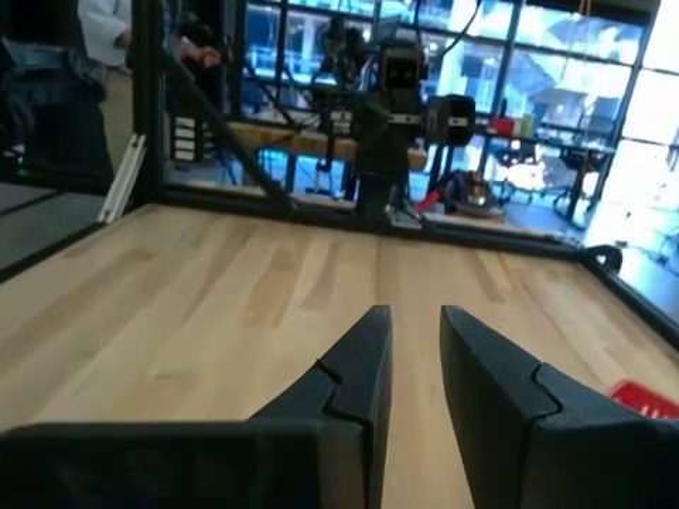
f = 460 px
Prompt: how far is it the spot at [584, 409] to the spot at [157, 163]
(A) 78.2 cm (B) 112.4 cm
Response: A

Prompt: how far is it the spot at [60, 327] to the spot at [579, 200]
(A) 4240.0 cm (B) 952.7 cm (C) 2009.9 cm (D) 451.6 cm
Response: D

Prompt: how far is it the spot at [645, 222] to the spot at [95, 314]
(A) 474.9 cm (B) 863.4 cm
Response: A

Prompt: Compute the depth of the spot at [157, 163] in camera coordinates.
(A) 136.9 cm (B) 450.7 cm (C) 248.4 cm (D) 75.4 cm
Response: D

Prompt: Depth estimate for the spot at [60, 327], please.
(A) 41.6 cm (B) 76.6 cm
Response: A

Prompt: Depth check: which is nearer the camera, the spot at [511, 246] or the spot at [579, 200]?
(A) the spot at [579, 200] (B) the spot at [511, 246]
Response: B

